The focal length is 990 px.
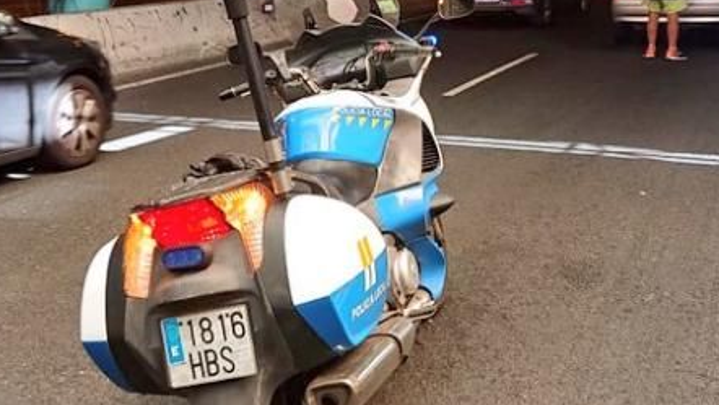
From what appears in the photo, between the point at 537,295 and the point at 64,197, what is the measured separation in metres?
3.49

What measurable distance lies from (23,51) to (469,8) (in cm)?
400

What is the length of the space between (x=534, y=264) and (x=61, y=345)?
2.37m

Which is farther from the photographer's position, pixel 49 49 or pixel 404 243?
pixel 49 49

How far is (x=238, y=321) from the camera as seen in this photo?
2.65 m

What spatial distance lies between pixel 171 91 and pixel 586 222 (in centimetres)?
667

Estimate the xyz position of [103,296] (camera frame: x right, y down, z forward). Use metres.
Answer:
(-0.70, 0.26, 2.76)

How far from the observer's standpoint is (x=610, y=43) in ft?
47.8

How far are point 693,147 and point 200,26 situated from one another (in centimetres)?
875

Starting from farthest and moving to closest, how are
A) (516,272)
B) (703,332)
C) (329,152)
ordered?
1. (516,272)
2. (703,332)
3. (329,152)

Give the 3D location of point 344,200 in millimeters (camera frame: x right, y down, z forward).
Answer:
(-51, -8, 3361)

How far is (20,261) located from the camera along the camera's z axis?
5.47 meters

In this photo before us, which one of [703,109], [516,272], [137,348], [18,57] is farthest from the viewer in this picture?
[703,109]

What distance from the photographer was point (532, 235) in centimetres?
567

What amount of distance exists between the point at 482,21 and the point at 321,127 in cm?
1531

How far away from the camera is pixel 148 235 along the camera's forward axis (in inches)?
106

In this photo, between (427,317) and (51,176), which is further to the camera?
(51,176)

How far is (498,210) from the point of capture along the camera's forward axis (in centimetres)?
616

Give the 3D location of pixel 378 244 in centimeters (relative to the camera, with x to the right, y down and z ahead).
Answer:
(6, 13, 302)

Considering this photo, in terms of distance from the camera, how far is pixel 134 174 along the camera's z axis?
287 inches

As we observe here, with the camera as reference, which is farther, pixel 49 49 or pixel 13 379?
pixel 49 49

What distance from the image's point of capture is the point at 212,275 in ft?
8.68

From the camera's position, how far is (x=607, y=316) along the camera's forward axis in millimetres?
4470
